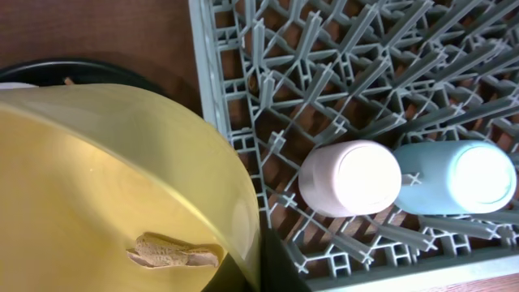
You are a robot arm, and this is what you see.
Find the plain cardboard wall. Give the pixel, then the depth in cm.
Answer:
not in this picture
